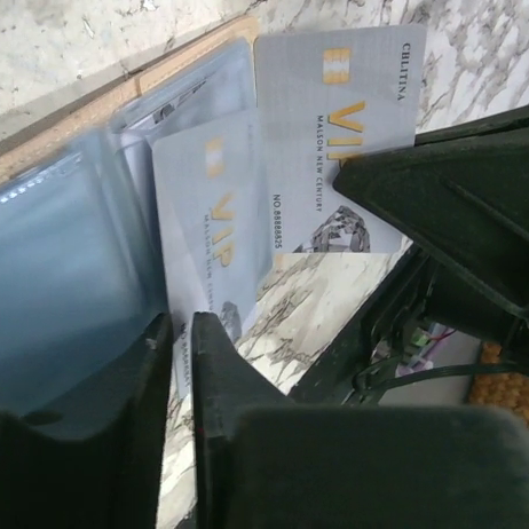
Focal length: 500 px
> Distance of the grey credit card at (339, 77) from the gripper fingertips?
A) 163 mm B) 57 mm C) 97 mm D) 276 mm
C) 97 mm
